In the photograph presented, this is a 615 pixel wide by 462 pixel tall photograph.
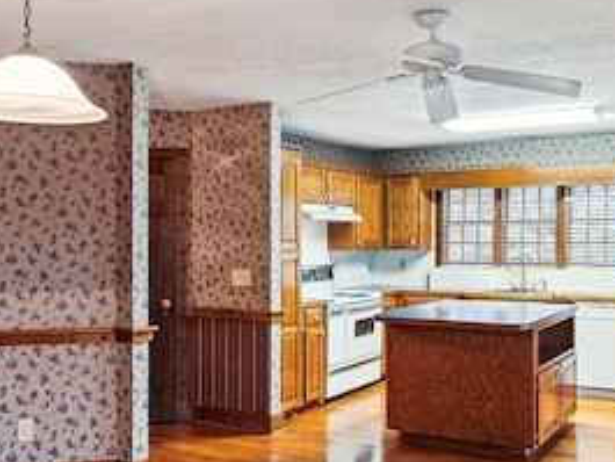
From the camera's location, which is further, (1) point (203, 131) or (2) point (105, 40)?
(1) point (203, 131)

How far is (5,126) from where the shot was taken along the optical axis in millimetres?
4157

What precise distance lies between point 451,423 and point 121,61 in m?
3.00

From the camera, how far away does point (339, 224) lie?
23.8 feet

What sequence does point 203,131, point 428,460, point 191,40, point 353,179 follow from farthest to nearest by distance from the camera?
point 353,179 → point 203,131 → point 428,460 → point 191,40

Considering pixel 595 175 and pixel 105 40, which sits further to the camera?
pixel 595 175

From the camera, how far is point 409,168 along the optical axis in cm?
778

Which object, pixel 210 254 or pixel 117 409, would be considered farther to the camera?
pixel 210 254

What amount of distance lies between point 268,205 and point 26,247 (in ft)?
5.91

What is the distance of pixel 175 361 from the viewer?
19.2 ft

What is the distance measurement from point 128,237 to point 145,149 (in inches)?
21.4

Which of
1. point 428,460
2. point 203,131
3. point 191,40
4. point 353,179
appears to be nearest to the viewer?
point 191,40

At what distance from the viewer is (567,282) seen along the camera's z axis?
6.89 meters

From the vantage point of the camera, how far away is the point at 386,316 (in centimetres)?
485

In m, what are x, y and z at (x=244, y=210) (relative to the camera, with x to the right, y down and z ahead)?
(-0.46, -0.15, 5.55)

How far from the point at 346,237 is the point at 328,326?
1.22 metres

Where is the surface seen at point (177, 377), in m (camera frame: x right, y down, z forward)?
(-1.01, 1.15, 5.84)

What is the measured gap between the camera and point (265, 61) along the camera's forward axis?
4177 mm

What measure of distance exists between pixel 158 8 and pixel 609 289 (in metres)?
5.07

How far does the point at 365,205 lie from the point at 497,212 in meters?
1.34

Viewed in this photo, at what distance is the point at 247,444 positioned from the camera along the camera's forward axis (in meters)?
5.09

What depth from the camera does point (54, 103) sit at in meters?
2.11

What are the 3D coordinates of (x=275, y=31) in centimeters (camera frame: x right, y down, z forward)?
(-15, -96, 359)
